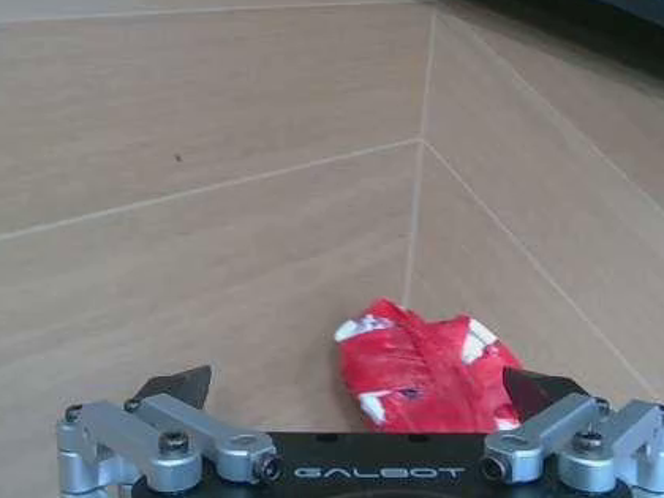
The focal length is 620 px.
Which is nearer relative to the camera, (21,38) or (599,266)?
(21,38)

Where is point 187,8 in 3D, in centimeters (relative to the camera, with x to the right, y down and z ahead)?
(-9.1, -15.1, 38.3)

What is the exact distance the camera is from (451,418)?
0.218 m

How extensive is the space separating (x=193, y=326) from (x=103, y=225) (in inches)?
2.39

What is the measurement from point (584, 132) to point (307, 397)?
0.320 m

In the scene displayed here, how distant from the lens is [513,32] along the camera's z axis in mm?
520

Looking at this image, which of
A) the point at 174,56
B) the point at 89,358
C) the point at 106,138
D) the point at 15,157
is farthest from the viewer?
the point at 174,56

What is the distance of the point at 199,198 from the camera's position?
0.946ft

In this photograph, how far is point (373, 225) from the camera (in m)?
0.316

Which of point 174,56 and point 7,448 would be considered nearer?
point 7,448

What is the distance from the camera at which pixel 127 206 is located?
27.2 centimetres

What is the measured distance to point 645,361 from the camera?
319 millimetres

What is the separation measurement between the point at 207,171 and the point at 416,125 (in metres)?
0.145

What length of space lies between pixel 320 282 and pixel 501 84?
0.258 metres

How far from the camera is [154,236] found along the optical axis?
10.49 inches

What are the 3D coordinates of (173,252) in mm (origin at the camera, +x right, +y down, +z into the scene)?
(-68, 1, 264)

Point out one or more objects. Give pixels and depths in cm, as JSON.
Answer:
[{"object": "floor", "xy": [147, 122], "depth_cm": 30.8}]

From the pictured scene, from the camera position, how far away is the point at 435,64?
0.443 metres
